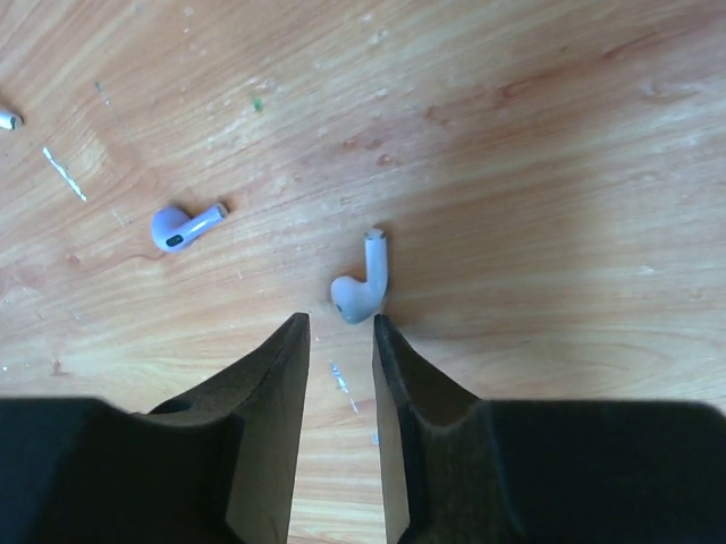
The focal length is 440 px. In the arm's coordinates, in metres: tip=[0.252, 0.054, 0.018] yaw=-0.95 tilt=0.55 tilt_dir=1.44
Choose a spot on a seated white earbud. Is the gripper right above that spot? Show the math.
Seated white earbud: at (356, 299)
Spot straight below the gripper: (345, 321)
Offset right in the image ≈ 0.004 m
Offset up in the image ≈ 0.009 m
Image right, in the arm's axes = (cos(yaw), sin(yaw)) = (cos(-0.95), sin(-0.95)) = (0.582, -0.813)
Image up, in the arm's axes = (-sin(yaw), cos(yaw)) = (0.813, 0.582)
Move = offset right × image right + offset up × image up = 0.004 × (0.582, -0.813) + 0.009 × (0.813, 0.582) = (0.010, 0.002) m
Target = tip + move = (0.252, 0.054) + (0.010, 0.002) = (0.262, 0.056) m
Distance to move = √(0.010² + 0.002²) = 0.010 m
Lined up (within 0.02 m)? 0.010 < 0.02, so yes
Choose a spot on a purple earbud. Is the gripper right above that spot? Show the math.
Purple earbud: at (175, 229)
Spot straight below the gripper: (345, 321)
Offset right in the image ≈ -0.064 m
Offset up in the image ≈ 0.025 m
Image right, in the arm's axes = (cos(yaw), sin(yaw)) = (cos(-0.95), sin(-0.95)) = (0.582, -0.813)
Image up, in the arm's axes = (-sin(yaw), cos(yaw)) = (0.813, 0.582)
Move = offset right × image right + offset up × image up = -0.064 × (0.582, -0.813) + 0.025 × (0.813, 0.582) = (-0.017, 0.067) m
Target = tip + move = (0.252, 0.054) + (-0.017, 0.067) = (0.235, 0.121) m
Distance to move = √((-0.017)² + 0.067²) = 0.069 m
Lined up (within 0.02 m)? 0.069 ≥ 0.02, so no
